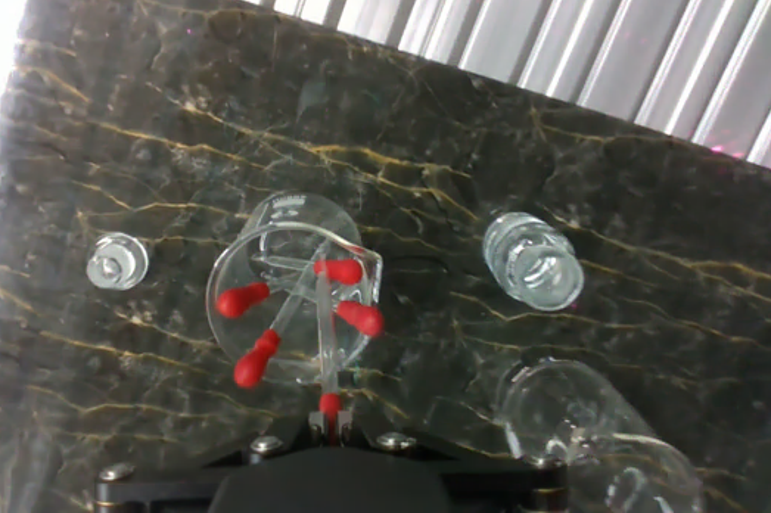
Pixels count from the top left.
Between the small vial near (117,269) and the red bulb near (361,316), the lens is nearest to the red bulb.
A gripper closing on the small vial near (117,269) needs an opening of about 34 mm.
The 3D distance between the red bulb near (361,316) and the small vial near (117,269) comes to 187 mm.
